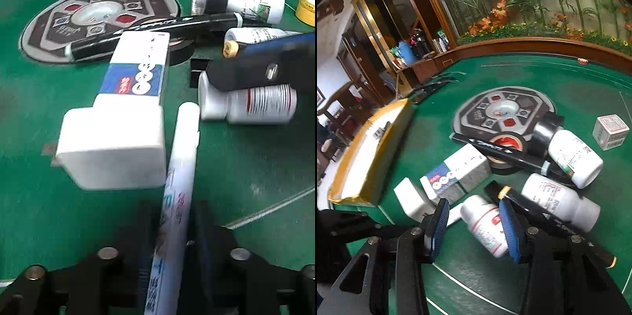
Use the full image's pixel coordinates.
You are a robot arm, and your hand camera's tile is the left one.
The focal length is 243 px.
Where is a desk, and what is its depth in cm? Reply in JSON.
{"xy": [10, 116], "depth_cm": 16.5}
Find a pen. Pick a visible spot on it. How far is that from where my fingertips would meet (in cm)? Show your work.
Where the fingertips would meet: at (171, 207), depth ≈ 13.1 cm
Pen: at (175, 199), depth ≈ 11.7 cm
Ahead = object depth - fingertip depth = 11.7 - 13.1 = -1.4 cm
Right of the fingertips ≈ 0.2 cm
Down from the fingertips ≈ -0.8 cm
Straight-line distance = √(ahead² + right² + down²) = √((-1.4)² + 0.2² + (-0.8)²) = 1.6 cm
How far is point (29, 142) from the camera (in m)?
0.15
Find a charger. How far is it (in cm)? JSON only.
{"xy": [112, 148], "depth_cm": 10.1}
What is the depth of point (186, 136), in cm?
14.0
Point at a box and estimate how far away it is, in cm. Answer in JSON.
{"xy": [138, 67], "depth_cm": 14.1}
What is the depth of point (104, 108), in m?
0.11
